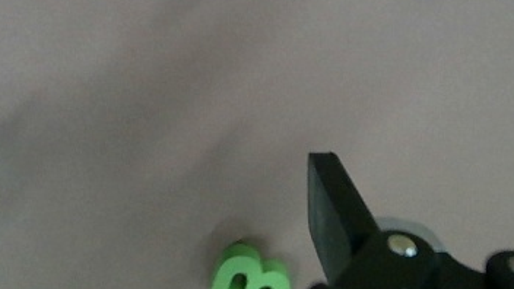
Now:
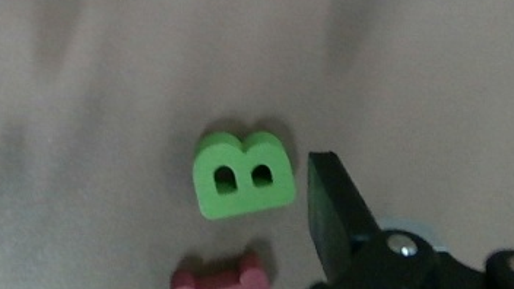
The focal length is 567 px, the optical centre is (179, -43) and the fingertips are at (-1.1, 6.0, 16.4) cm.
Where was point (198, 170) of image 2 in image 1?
[223, 269]
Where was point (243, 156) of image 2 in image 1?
[259, 275]
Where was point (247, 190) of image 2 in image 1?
out of view
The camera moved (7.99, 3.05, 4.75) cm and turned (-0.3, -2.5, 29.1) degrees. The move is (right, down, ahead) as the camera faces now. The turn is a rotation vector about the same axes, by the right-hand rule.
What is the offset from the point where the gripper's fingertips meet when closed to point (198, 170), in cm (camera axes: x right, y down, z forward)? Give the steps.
Same point in image 1: (223, 269)
Lens distortion: small
Corrected for the turn = (223, 269) rotated by (0.3, 2.5, -29.1) degrees = (394, 201)
Shift in x = 394 − 198 = 196 px
Pixels from centre = 394 − 179 = 215 px
Depth = (focal length × move right − pixels from centre × move ahead) / shift = (567 × 7.99 − 215 × 4.75) / 196 = (4530.33 − 1021.25) / 196 = 3509.08 / 196 = 17.9 cm
Right of the camera = (x − centre x) × depth / focal length = (198 − 179) × 17.9 / 567 = 0.6 cm
Down from the camera = (y − centre y) × depth / focal length = (170 − (-43)) × 17.9 / 567 = 6.7 cm
Offset = (right, down, depth) − fingertips = (0.6, 6.7, 17.9) − (-1.1, 6.0, 16.4) = (1.7, 0.7, 1.5) cm
Is that point where the fingertips would close? maybe
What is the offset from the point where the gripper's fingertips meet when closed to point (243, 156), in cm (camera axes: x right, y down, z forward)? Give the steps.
Same point in image 1: (259, 275)
Lens distortion: small
Corrected for the turn = (259, 275) rotated by (0.3, 2.5, -29.1) degrees = (429, 189)
Shift in x = 429 − 243 = 186 px
Pixels from centre = 429 − 179 = 250 px
Depth = (focal length × move right − pixels from centre × move ahead) / shift = (567 × 7.99 − 250 × 4.75) / 186 = (4530.33 − 1187.5) / 186 = 3342.83 / 186 = 18.0 cm
Right of the camera = (x − centre x) × depth / focal length = (243 − 179) × 18.0 / 567 = 2.0 cm
Down from the camera = (y − centre y) × depth / focal length = (156 − (-43)) × 18.0 / 567 = 6.3 cm
Offset = (right, down, depth) − fingertips = (2.0, 6.3, 18.0) − (-1.1, 6.0, 16.4) = (3.1, 0.3, 1.6) cm
Is that point where the fingertips would close? no
